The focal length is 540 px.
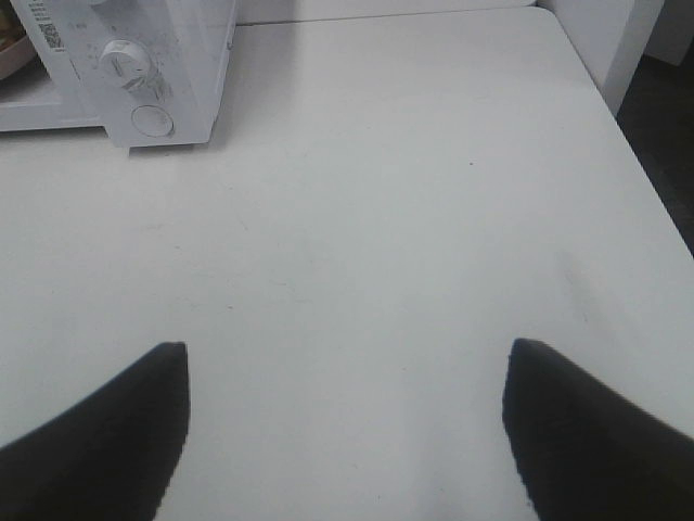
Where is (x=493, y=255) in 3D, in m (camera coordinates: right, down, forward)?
(0.119, 0.013, 0.439)

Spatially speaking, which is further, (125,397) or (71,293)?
(71,293)

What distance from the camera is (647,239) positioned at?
44.5 centimetres

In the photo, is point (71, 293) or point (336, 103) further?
point (336, 103)

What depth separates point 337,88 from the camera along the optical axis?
60.1 cm

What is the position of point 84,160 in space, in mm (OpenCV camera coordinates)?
(-259, -78, 539)

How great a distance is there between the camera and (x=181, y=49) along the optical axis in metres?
0.449

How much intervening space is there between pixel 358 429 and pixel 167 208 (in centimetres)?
26.5

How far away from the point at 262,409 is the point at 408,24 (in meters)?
0.514

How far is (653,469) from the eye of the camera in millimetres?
70

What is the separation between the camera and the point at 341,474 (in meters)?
0.335

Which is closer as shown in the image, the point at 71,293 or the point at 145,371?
the point at 145,371

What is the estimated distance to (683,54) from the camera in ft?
5.170

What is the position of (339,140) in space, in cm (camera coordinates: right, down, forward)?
(-0.7, -9.9, 54.2)

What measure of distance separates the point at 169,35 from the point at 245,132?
13.6 cm

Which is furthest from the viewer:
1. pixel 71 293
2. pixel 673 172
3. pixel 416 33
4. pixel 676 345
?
pixel 673 172

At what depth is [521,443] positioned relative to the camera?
11.2 cm

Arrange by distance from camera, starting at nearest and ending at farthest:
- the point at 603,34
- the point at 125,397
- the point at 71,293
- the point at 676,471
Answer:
1. the point at 676,471
2. the point at 125,397
3. the point at 71,293
4. the point at 603,34

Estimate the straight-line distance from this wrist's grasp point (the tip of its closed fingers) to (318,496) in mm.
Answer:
242

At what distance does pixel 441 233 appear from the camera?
457mm

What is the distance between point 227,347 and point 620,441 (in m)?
0.345

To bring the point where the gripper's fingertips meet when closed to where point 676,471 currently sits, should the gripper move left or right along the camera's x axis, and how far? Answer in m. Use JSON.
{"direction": "right", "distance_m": 0.042}

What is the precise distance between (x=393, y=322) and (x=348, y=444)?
0.094 metres

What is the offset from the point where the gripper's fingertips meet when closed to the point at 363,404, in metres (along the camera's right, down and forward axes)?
(0.011, 0.079, 0.242)

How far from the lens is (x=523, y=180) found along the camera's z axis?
1.620 ft

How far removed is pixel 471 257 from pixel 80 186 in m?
0.365

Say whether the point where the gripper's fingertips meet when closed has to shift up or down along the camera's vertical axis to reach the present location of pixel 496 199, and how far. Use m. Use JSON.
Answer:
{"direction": "up", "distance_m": 0.067}
